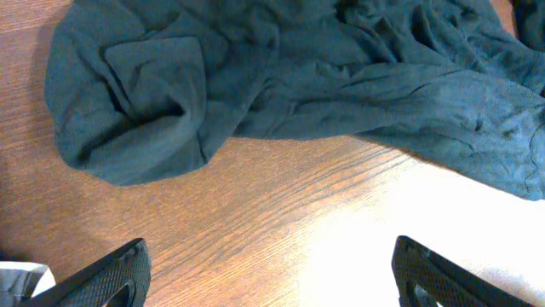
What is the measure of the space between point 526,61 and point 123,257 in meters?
0.559

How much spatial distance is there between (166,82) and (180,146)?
2.31 inches

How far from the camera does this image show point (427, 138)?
0.345m

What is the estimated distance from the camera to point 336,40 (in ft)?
1.085

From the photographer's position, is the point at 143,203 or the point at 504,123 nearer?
the point at 143,203

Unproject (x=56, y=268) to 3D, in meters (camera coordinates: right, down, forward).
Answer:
(-0.185, 0.097, 0.233)

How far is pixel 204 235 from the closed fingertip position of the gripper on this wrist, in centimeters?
19.2

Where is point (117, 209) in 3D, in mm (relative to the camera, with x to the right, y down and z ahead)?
(-143, 51, 252)

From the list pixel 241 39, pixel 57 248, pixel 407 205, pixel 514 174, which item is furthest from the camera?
pixel 514 174

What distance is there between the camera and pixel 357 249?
31.2cm

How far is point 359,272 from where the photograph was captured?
30.9cm

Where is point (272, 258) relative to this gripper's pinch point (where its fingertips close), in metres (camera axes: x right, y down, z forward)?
(-0.001, 0.074, 0.189)

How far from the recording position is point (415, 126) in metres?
0.343

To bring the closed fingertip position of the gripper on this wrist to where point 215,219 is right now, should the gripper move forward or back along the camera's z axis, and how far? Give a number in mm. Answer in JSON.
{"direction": "forward", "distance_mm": 179}

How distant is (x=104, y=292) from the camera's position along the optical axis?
7.1 centimetres

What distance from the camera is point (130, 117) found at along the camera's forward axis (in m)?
0.243

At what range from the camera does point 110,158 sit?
229 mm

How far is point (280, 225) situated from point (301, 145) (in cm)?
9.0

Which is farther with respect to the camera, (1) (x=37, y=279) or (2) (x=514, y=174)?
(2) (x=514, y=174)

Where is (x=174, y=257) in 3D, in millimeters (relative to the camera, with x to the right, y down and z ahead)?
(-93, 97, 260)

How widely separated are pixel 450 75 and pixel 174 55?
13.73 inches

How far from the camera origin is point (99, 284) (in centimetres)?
6.9

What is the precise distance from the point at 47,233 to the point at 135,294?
21.3 centimetres

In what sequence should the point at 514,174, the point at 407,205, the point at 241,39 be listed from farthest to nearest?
the point at 514,174
the point at 407,205
the point at 241,39

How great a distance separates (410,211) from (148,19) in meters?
0.359

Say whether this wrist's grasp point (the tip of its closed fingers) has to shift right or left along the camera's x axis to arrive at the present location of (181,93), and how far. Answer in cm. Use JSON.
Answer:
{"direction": "left", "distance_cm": 8.1}
